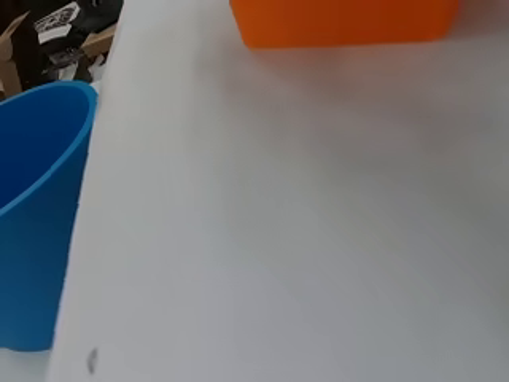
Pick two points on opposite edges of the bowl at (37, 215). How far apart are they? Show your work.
Real size ≈ 19.0 cm
Edge pixels: (48, 85), (48, 347)
Size in the image = 347 − 85 = 262 px
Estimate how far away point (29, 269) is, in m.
0.279
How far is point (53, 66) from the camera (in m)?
1.559
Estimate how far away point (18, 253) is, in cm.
27.0
